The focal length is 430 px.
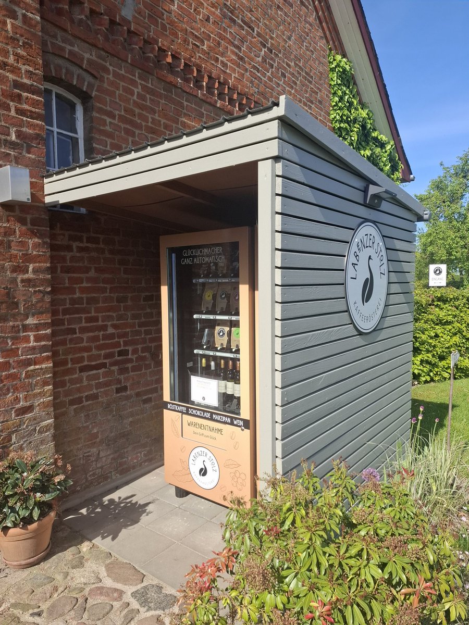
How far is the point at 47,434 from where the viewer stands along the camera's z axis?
142 inches

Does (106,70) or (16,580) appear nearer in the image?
(16,580)

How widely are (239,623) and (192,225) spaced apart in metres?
3.59

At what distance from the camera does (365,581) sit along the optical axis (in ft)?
6.32

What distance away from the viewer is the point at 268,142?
251cm

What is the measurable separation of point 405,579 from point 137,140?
14.7 feet

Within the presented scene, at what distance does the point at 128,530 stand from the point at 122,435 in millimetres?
1086

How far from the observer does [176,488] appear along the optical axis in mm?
4195

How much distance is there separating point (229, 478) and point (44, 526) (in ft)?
4.77

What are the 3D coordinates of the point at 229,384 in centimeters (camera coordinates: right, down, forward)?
(-4, 66, 389)

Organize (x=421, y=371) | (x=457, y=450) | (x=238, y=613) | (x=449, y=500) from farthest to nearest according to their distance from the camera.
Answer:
(x=421, y=371)
(x=457, y=450)
(x=449, y=500)
(x=238, y=613)

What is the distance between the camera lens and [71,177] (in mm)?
3443

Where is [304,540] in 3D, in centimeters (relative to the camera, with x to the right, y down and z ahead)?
(32, 106, 198)

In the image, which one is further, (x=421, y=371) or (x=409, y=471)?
(x=421, y=371)

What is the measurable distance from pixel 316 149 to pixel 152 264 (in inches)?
96.0

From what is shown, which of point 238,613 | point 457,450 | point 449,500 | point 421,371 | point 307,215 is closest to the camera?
point 238,613

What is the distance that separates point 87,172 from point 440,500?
13.1 ft

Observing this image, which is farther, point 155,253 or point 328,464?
point 155,253

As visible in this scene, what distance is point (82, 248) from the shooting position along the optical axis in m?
4.08

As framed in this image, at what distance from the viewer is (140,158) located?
9.92 feet

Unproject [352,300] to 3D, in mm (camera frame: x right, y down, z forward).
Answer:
(1007, -101, 3668)

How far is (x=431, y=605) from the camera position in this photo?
6.33 feet

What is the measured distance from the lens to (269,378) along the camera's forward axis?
8.85 ft
